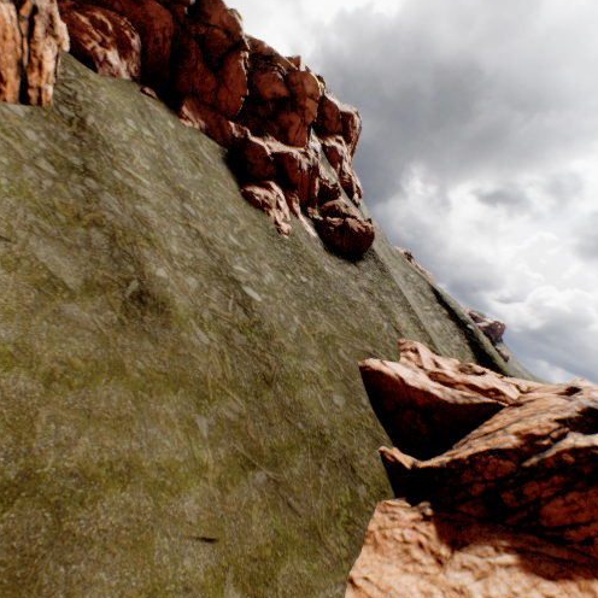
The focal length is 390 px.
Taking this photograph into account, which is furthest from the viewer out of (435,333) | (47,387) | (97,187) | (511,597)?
(435,333)

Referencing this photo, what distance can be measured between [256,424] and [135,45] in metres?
29.9

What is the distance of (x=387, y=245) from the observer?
2785 inches

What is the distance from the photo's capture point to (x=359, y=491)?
20.2 m

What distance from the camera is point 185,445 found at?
14992 millimetres

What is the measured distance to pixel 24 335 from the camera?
1212cm

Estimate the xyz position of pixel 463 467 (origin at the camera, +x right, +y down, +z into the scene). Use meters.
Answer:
(8.21, 8.30, 19.68)

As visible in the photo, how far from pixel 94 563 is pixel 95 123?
21171 millimetres

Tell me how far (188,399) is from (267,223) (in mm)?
21477

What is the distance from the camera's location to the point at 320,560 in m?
16.3

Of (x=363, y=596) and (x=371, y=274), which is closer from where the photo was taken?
(x=363, y=596)

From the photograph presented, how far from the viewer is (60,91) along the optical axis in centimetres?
2110

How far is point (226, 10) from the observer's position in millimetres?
35669

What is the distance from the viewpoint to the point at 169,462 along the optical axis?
1394 centimetres

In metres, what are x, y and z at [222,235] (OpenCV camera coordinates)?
(-5.31, -4.48, 26.66)

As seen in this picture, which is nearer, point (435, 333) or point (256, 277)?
point (256, 277)

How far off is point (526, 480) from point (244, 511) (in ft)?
41.5

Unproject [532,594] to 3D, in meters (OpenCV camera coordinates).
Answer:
(8.34, 10.50, 14.36)

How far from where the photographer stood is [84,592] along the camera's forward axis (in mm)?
9896

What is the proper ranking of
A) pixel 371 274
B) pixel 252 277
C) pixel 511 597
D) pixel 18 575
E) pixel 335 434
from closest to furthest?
1. pixel 18 575
2. pixel 511 597
3. pixel 335 434
4. pixel 252 277
5. pixel 371 274

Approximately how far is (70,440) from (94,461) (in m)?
0.93

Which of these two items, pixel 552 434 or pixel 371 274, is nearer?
pixel 552 434

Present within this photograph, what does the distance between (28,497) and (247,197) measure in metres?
28.9
